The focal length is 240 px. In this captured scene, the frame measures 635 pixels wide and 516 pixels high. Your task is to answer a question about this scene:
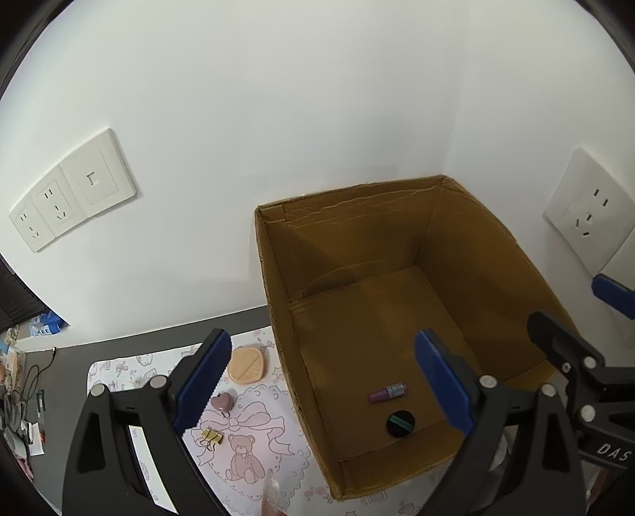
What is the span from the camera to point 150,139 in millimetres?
168

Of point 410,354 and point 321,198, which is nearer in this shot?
point 321,198

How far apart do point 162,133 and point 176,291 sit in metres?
0.25

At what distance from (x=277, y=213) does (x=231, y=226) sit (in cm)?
6.1

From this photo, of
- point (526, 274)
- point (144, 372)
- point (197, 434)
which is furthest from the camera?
point (144, 372)

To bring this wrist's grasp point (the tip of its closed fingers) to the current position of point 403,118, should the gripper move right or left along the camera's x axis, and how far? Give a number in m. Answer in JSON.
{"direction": "right", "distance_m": 0.092}

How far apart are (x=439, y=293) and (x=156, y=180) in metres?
0.46

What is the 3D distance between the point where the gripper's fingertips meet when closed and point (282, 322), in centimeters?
11.0

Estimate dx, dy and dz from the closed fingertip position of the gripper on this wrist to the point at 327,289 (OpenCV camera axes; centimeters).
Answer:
(0.7, 1.4, 29.9)

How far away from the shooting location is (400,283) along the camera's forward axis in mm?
434

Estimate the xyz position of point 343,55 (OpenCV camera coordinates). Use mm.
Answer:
(19, -193, 166)

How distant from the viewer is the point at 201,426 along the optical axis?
29.1cm

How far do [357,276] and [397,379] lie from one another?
190 mm

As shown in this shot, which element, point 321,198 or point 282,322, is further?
point 321,198

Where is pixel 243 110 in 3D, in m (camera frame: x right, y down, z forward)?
(-0.074, -0.140, 0.185)

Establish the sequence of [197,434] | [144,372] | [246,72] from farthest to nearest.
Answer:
[144,372] > [197,434] > [246,72]

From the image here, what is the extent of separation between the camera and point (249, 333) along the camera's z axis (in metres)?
0.40

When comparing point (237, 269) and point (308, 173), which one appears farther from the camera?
point (237, 269)

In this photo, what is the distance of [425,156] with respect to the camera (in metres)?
0.28

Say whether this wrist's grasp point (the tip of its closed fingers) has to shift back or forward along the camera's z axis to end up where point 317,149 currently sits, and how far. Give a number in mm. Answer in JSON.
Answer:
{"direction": "forward", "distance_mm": 110}

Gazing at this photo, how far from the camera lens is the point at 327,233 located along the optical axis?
332 millimetres

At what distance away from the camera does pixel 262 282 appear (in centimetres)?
38.6

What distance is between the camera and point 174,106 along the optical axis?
0.16 m

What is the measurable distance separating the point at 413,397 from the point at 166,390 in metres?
0.34

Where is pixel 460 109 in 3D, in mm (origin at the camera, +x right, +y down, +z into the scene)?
(175, -195, 230)

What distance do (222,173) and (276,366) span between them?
0.30m

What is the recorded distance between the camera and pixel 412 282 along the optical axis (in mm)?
434
